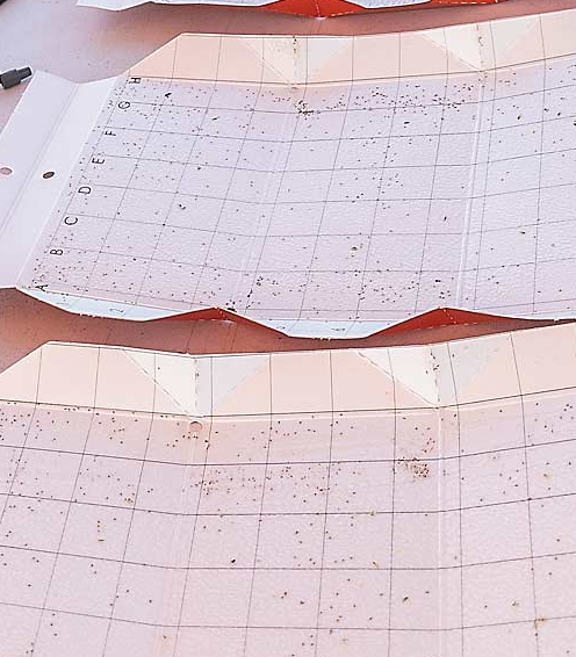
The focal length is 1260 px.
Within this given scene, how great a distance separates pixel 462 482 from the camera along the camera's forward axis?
630 millimetres

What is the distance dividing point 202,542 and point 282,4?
498 mm

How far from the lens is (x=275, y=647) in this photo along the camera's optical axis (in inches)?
22.9

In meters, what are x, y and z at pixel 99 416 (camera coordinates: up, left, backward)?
(-0.05, 0.10, -0.70)

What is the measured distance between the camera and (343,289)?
75 cm

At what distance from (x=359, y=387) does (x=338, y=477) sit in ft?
0.19

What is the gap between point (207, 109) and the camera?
899mm

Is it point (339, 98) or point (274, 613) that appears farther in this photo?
point (339, 98)

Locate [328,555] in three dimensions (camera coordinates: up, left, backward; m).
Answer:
(-0.11, -0.02, -0.61)

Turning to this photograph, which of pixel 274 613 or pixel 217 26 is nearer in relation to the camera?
pixel 274 613

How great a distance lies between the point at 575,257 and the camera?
0.72m

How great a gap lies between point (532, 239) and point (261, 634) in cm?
29

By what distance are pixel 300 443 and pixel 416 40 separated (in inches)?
14.6

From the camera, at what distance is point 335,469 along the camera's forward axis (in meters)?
0.65

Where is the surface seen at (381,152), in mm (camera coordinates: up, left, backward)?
(117, -62, -835)

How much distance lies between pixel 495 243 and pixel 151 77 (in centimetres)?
32

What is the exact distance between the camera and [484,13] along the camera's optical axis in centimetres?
95

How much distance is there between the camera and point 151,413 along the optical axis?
694 mm

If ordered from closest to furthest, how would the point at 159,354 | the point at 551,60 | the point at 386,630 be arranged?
1. the point at 386,630
2. the point at 159,354
3. the point at 551,60

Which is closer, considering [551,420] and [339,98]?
[551,420]

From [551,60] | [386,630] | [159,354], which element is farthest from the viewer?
[551,60]

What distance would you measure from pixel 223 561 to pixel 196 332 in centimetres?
17

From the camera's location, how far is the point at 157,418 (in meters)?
0.69
